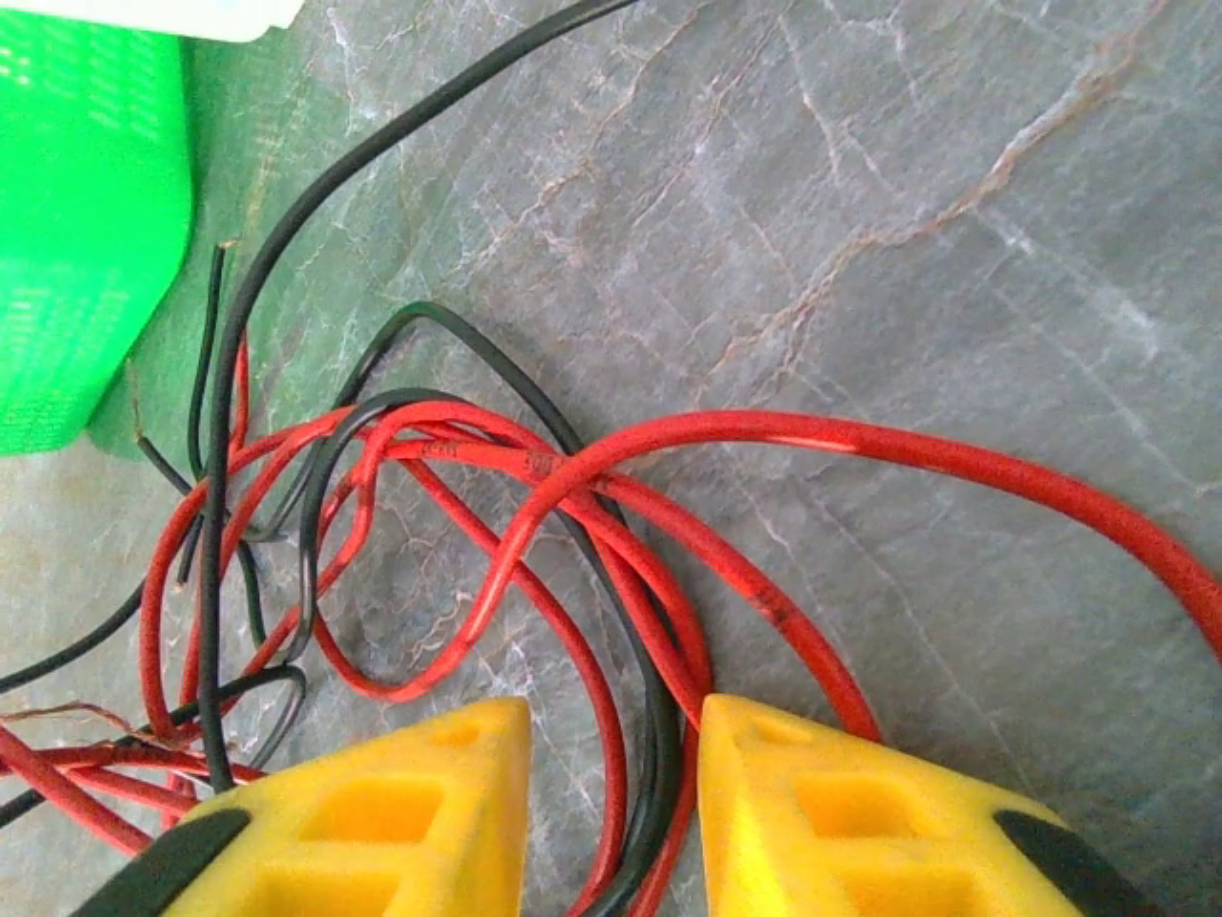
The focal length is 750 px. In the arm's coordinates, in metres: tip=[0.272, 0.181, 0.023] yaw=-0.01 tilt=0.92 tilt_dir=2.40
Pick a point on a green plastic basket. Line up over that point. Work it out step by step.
Green plastic basket: at (96, 157)
Spot straight below the gripper: (678, 717)
Error right in the image ≈ -0.208 m
Error up in the image ≈ 0.143 m
Image right, in the arm's axes = (cos(yaw), sin(yaw)) = (cos(-0.01), sin(-0.01)) = (1.000, -0.010)
Image up, in the arm's axes = (-sin(yaw), cos(yaw)) = (0.010, 1.000)
Move = error right · image right + error up · image up = -0.208 · (1.000, -0.010) + 0.143 · (0.010, 1.000) = (-0.207, 0.145) m
Goal = tip + move = (0.272, 0.181) + (-0.207, 0.145) = (0.065, 0.326) m
Distance to move = √((-0.207)² + 0.145²) = 0.253 m
Already lined up (within 0.02 m)? 0.253 ≥ 0.02, so no
